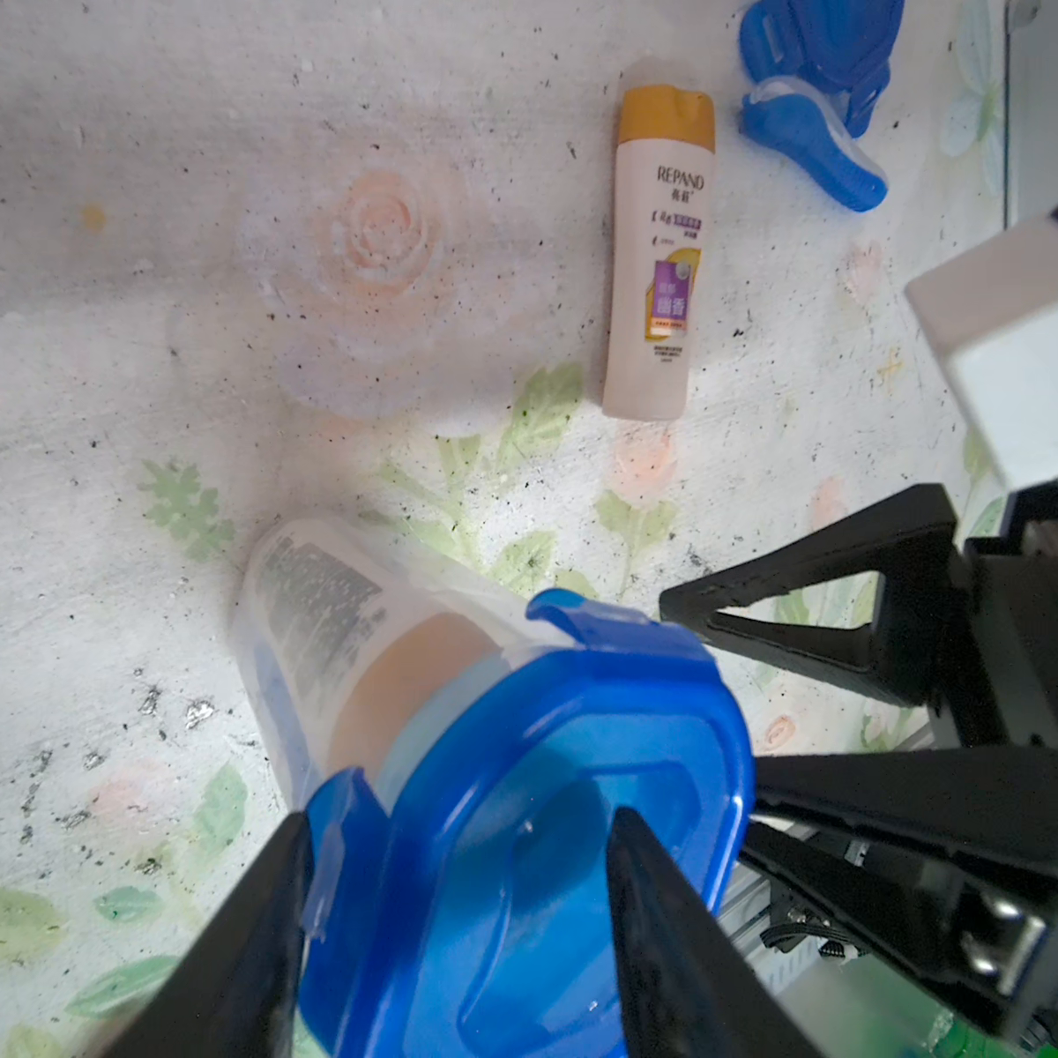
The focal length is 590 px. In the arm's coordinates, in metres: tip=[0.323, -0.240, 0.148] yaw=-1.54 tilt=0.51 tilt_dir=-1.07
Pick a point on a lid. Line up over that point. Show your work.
Lid: at (517, 841)
Where the gripper would land: (467, 848)
Offset right in the image ≈ 0.005 m
Offset up in the image ≈ 0.005 m
Image right, in the arm's axes = (cos(yaw), sin(yaw)) = (cos(-1.54), sin(-1.54)) = (0.031, -1.000)
Image up, in the arm's axes = (-sin(yaw), cos(yaw)) = (1.000, 0.031)
Move = offset right · image right + offset up · image up = 0.005 · (0.031, -1.000) + 0.005 · (1.000, 0.031) = (0.005, -0.005) m
Goal = tip + move = (0.323, -0.240) + (0.005, -0.005) = (0.328, -0.245) m
Distance to move = √(0.005² + (-0.005)²) = 0.007 m
Lined up to begin with (within 0.02 m)? 0.007 < 0.02, so yes
